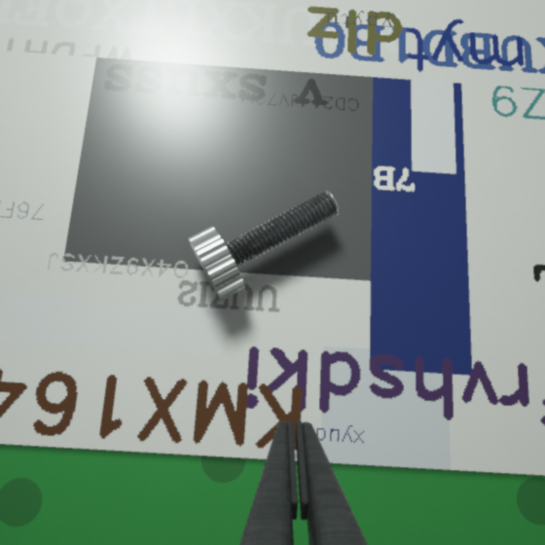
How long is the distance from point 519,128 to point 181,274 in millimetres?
175

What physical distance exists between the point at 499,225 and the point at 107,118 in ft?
0.62

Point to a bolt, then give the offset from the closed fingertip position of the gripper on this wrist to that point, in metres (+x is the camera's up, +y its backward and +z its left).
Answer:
[256, 241], offset (0.056, -0.071, 0.013)

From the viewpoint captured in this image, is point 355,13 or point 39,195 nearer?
point 39,195

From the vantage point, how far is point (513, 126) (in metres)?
0.26

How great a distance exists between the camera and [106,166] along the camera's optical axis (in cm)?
24.3

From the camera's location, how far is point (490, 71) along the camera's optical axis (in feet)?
0.86

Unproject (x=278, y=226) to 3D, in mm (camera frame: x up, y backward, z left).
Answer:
(19, -219, -3)

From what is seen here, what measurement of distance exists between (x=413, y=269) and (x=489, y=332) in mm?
42

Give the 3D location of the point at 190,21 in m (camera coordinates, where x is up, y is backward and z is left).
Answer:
(0.125, -0.264, 0.041)

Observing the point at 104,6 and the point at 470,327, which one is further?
the point at 104,6

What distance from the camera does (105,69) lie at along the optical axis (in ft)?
0.84

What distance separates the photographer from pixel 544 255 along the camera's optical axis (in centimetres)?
24.0

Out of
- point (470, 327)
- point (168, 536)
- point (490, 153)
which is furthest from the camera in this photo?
point (490, 153)

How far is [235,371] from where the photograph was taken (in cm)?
22.2

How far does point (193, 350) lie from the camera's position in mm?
224

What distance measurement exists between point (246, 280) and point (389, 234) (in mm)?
68

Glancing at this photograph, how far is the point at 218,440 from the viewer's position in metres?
0.21
